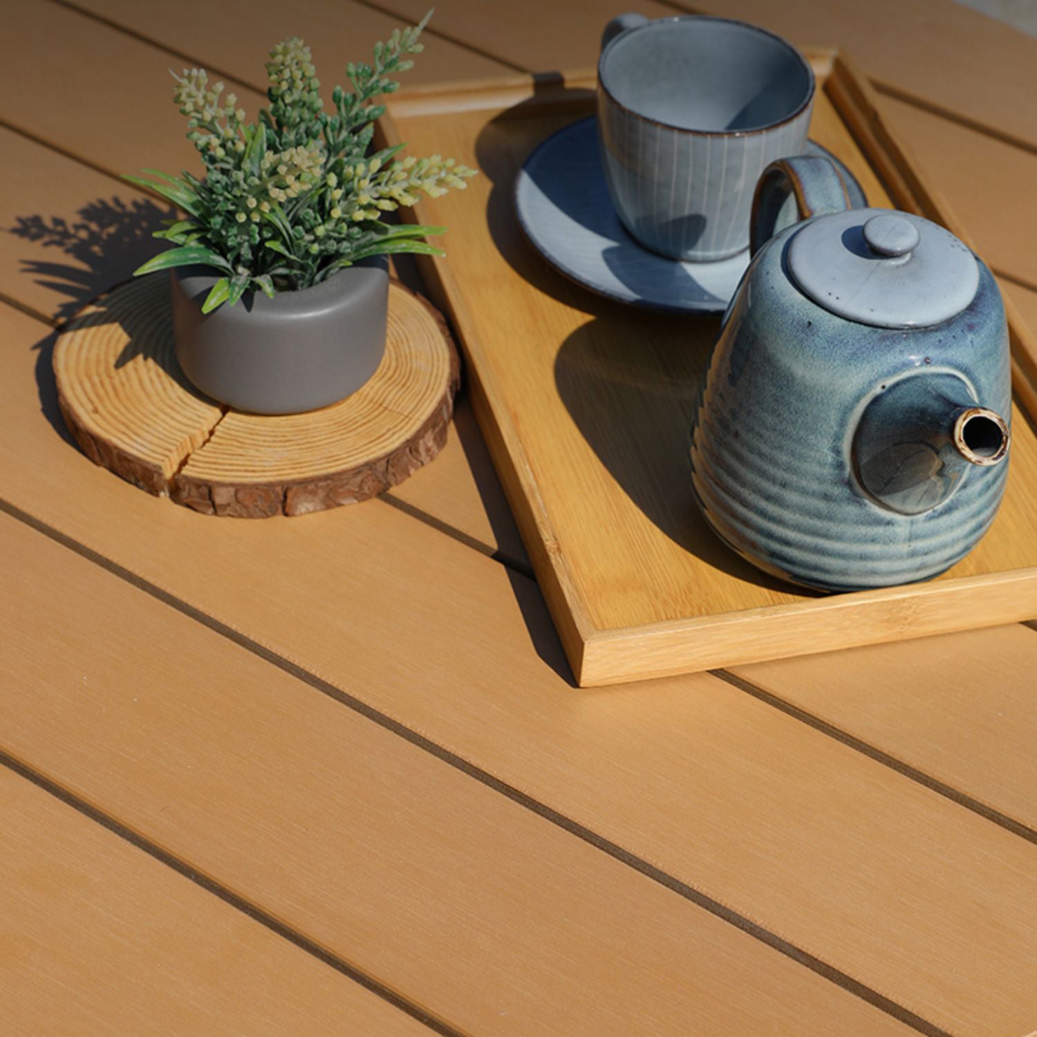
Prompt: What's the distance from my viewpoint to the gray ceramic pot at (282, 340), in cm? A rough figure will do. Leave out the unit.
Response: 80

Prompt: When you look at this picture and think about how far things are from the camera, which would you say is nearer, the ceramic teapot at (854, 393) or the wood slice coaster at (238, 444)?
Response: ceramic teapot

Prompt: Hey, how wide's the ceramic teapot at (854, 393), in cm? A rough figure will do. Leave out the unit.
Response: 11

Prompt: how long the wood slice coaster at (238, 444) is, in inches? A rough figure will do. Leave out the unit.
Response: 6

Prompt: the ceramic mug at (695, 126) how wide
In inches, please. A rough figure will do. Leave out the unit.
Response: 4

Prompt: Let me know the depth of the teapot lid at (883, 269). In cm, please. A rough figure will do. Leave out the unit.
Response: 72

